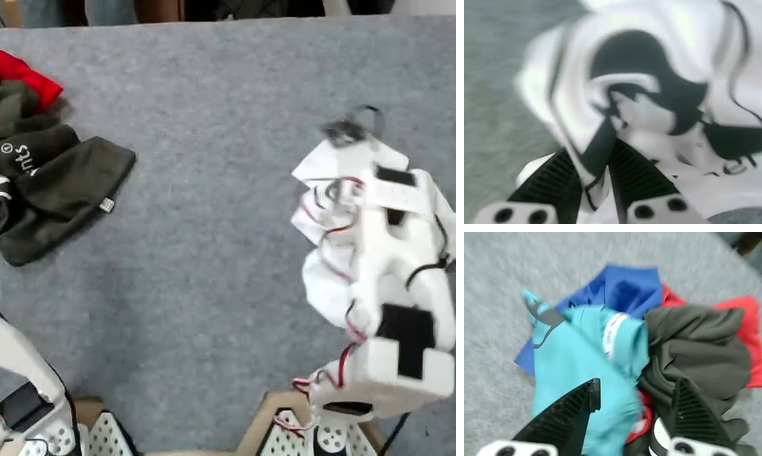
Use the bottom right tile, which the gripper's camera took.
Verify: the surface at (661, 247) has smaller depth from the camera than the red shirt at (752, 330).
No.
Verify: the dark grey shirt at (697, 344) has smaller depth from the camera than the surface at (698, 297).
Yes.
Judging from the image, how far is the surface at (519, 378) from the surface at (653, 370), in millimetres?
161 millimetres.
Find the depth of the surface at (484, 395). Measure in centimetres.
25.0 centimetres.
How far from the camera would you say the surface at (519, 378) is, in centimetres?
25.8 centimetres.
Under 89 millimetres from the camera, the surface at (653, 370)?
No.
